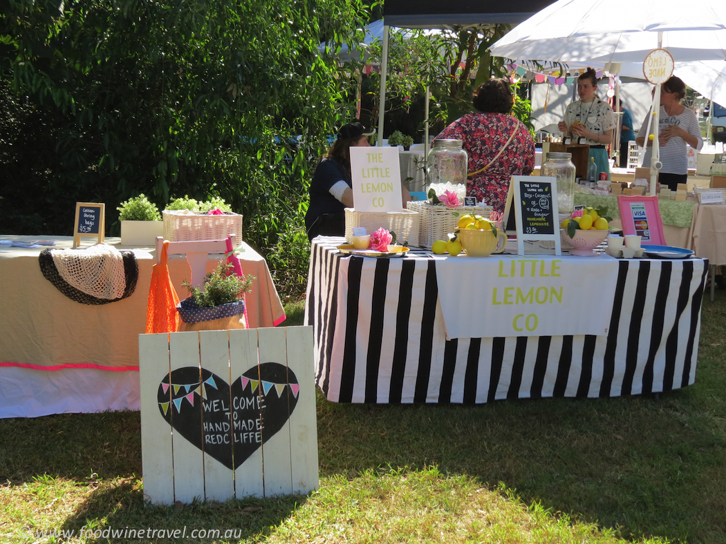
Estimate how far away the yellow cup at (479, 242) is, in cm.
307.4
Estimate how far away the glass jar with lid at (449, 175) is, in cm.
345.7
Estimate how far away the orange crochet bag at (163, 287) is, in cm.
265.6
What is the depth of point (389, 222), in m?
3.326
